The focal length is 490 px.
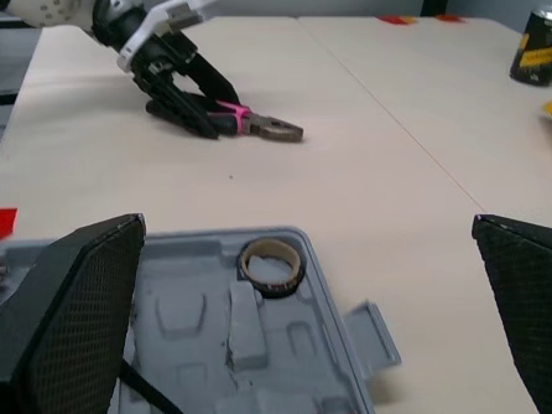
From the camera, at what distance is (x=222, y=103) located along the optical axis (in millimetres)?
470

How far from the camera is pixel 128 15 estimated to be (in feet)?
1.434

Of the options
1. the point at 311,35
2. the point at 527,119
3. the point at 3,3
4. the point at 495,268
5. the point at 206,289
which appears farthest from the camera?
the point at 311,35

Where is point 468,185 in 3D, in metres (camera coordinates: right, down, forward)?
(0.167, -0.019, 0.424)

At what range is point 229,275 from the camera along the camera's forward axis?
30.6cm

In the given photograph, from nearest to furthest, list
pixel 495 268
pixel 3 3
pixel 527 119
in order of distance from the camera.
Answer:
pixel 495 268 → pixel 3 3 → pixel 527 119

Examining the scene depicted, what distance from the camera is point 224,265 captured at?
312 mm

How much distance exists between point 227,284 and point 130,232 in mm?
209

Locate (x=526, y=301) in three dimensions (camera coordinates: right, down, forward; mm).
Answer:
(44, 17, 86)

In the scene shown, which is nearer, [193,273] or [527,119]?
[193,273]

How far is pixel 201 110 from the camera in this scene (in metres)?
0.443

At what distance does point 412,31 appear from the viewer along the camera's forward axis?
767 millimetres

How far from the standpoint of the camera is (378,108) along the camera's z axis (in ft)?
1.741

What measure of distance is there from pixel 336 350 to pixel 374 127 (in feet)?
0.954

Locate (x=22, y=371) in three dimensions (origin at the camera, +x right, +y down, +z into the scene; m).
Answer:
(-0.030, 0.019, 0.058)

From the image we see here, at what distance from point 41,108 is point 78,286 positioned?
0.466 m

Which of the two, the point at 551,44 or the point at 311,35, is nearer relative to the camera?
the point at 551,44

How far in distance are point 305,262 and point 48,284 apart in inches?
9.72

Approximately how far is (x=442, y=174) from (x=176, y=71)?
25.9 cm

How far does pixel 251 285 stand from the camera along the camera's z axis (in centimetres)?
28.9

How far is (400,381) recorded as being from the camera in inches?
10.27

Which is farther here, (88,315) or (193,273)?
(193,273)

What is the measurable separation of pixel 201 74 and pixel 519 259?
421 millimetres
